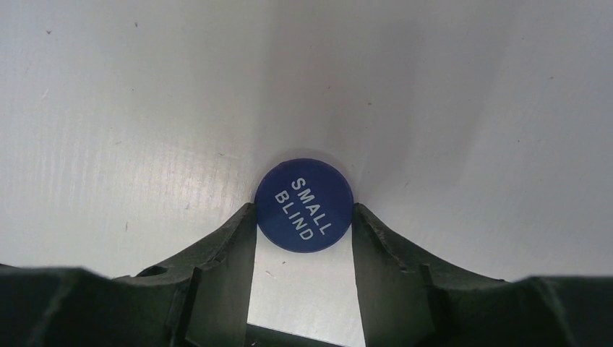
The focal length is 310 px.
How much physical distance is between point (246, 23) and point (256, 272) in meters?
0.12

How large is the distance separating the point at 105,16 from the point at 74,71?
28 mm

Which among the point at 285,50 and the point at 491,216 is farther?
the point at 491,216

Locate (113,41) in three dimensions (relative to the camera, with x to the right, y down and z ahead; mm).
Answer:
(-82, -56, 130)

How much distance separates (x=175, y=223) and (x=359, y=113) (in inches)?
4.10

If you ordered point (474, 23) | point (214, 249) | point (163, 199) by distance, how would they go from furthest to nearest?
1. point (163, 199)
2. point (474, 23)
3. point (214, 249)

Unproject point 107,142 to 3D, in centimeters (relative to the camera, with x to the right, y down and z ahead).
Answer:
(-9.3, -1.4, 14.3)

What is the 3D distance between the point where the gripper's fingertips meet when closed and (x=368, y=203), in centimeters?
3.0

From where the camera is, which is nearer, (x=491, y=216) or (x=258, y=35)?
(x=258, y=35)

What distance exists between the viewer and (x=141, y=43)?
0.427 feet

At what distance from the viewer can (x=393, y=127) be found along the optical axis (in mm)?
140

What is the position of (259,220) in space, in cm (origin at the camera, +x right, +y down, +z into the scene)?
(-2.3, 2.2, 14.6)

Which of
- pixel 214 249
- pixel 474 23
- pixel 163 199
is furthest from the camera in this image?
pixel 163 199

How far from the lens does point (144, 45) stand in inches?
5.14

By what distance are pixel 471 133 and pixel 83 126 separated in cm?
17.7

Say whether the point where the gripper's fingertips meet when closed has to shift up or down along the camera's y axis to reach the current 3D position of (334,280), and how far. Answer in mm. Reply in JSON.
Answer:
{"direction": "down", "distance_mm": 39}

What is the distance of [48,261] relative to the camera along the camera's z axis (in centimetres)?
16.1

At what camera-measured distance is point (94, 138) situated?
14.2cm

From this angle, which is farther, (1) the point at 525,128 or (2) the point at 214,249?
(1) the point at 525,128

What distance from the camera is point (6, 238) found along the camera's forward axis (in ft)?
0.52

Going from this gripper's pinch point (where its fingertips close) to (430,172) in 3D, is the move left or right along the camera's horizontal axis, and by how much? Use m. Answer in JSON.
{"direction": "right", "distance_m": 0.059}

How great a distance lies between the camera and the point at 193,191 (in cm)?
15.0

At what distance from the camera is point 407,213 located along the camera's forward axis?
0.15 m

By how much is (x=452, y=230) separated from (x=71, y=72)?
0.626 ft

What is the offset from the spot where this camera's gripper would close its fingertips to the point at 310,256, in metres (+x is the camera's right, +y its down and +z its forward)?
(0.002, 0.025, 0.010)

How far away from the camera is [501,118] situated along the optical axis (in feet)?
0.46

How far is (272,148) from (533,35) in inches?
4.76
